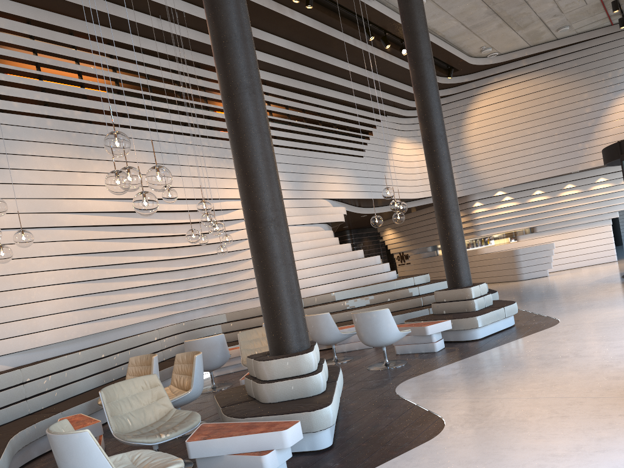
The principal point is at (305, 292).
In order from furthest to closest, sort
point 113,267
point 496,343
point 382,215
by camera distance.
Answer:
point 382,215 → point 113,267 → point 496,343

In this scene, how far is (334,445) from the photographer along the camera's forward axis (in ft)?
13.9

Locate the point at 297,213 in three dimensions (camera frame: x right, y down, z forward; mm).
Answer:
(-165, -1600, 10944)

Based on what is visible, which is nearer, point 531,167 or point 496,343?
point 496,343

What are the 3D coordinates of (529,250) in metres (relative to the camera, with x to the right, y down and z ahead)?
(6.32, -1.19, 15.20)

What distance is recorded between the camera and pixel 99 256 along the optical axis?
7.39 meters

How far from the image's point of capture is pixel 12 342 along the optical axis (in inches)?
244

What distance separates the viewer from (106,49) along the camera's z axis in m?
7.85

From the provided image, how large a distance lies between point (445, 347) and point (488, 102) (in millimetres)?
10255

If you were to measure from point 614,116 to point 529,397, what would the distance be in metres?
12.6

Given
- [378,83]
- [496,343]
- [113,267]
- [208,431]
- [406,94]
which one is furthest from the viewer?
[406,94]

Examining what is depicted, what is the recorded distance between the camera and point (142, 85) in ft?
27.4

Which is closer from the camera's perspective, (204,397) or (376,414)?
(376,414)

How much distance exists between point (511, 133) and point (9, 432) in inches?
561

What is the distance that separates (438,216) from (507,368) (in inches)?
130

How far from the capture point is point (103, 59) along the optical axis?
7.76 metres

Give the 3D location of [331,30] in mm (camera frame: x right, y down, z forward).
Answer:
(504, -5053, 10387)

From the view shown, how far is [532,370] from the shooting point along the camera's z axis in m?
5.35

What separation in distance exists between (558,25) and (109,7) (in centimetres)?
1078

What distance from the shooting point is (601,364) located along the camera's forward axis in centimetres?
512

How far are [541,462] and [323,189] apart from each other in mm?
9263

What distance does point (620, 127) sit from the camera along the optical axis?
14.0 m

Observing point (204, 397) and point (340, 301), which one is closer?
point (204, 397)
